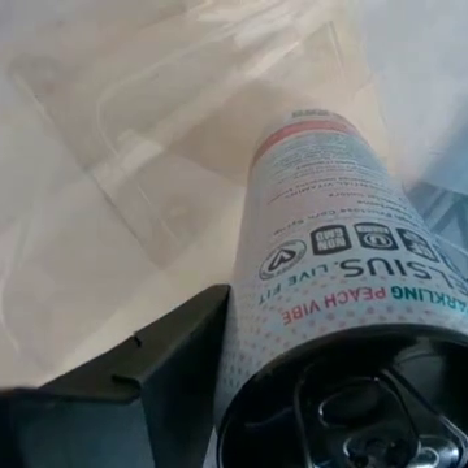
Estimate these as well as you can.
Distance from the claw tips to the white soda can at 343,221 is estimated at 2.5 centimetres.
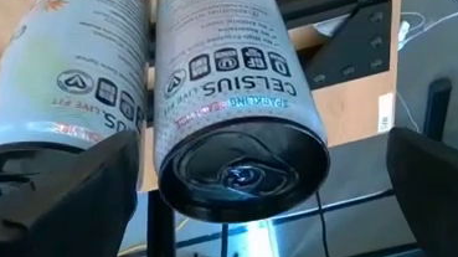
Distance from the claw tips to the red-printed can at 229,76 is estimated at 2.4 centimetres.
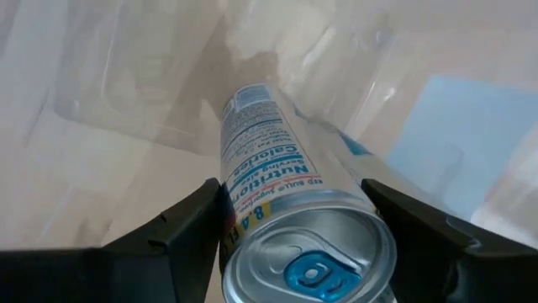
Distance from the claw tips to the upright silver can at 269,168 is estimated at 2.5 centimetres.
